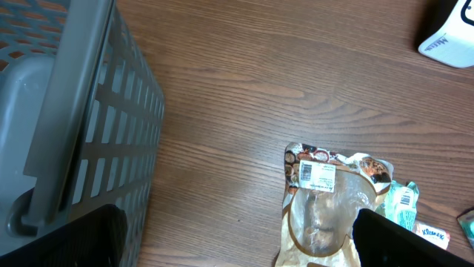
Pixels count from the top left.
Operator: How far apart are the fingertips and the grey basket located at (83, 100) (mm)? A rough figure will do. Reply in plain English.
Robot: Around 83 mm to the grey basket.
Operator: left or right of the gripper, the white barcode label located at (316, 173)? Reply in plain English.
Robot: right
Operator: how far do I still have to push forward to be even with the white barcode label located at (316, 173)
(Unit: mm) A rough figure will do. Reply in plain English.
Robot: Approximately 211 mm.
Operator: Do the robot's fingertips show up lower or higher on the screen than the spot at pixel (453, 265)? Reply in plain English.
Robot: The robot's fingertips are higher in the image.
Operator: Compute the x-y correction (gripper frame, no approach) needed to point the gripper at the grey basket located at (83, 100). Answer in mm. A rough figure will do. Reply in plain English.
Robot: You'd move 67 mm left and 40 mm up.
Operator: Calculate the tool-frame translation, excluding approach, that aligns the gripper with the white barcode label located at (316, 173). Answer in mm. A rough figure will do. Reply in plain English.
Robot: Shift 111 mm right and 127 mm down.
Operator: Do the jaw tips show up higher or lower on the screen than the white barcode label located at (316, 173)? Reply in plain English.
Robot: In the photo, the jaw tips appear lower than the white barcode label located at (316, 173).
